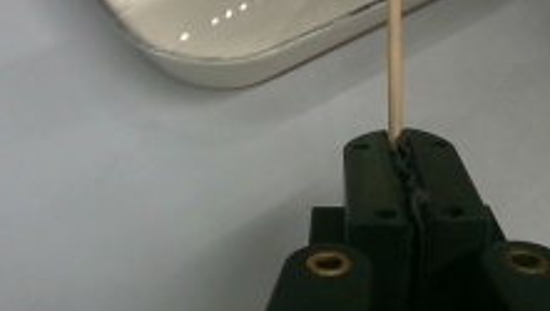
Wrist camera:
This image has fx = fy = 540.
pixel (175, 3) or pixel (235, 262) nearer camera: pixel (235, 262)
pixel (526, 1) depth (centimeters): 17.9
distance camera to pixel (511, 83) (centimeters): 15.9
